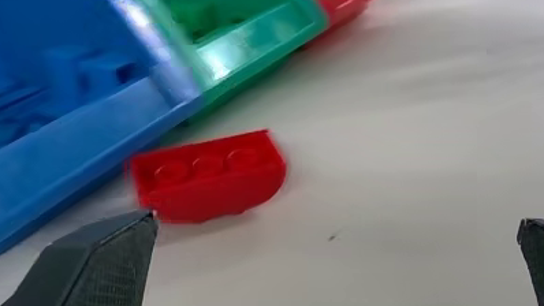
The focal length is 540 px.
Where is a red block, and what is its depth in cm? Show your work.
Pixel: (194, 183)
Endpoints: (137, 194), (286, 165)
Size in the image = sqrt((286 - 137)^2 + (194 - 165)^2) = 152 px
True size ≈ 5.9 cm
Depth = focal length * true size / size in the image = 540 * 5.9 / 152 = 21.0 cm
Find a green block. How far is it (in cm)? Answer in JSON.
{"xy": [237, 10], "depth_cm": 34.8}
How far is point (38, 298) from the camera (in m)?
0.066
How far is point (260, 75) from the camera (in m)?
0.345
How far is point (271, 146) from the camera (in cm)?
23.4
